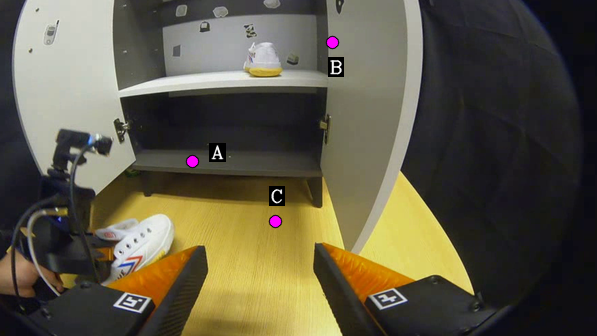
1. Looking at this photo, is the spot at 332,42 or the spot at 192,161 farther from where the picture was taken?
Looks like the spot at 192,161.
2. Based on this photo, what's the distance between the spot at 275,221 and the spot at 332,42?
My estimate is 42.7 cm.
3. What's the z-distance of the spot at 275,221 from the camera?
Somewhere near 48.1 cm.
